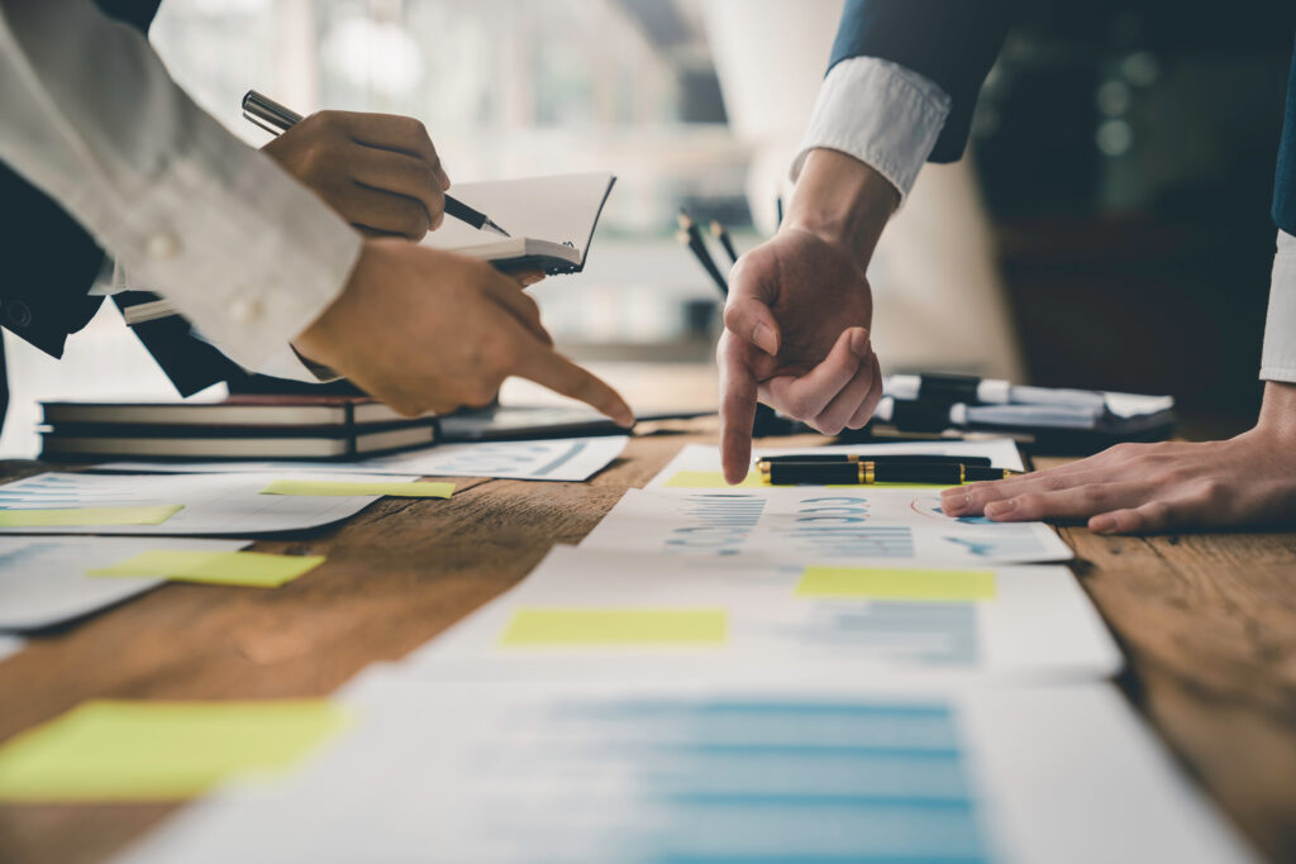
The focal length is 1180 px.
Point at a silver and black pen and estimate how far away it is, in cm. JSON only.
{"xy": [290, 118], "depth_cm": 61.6}
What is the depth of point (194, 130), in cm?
42.4
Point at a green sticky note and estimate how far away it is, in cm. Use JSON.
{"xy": [217, 568], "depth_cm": 42.4}
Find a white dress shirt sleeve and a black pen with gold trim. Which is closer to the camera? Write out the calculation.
White dress shirt sleeve: pixel (877, 118), depth ≈ 68.0 cm
Black pen with gold trim: pixel (878, 475), depth ≈ 57.9 cm
Compare the depths: 57.9 < 68.0
Answer: black pen with gold trim
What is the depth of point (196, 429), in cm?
66.2
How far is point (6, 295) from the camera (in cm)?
57.2
